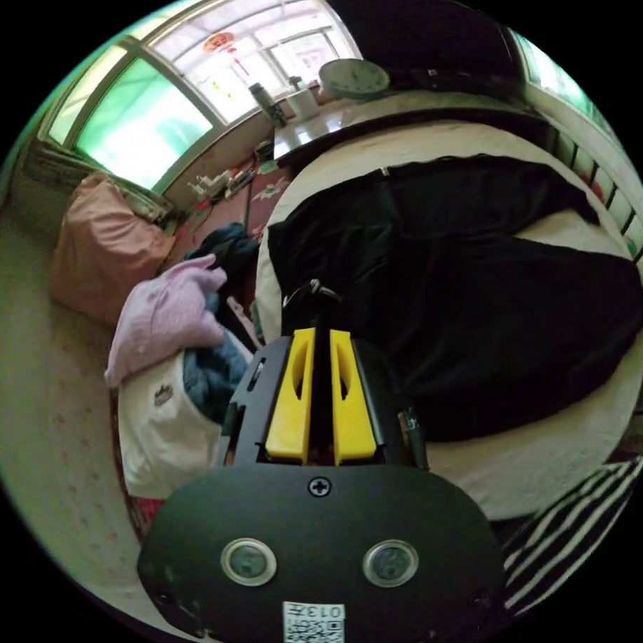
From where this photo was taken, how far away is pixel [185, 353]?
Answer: 0.295 m
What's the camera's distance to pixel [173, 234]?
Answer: 1.317 m
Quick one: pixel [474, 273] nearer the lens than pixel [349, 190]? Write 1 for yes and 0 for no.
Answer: 1
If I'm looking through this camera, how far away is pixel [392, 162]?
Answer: 0.471 m
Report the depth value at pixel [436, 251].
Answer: 0.332 m
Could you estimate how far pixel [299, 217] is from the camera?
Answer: 0.468 m
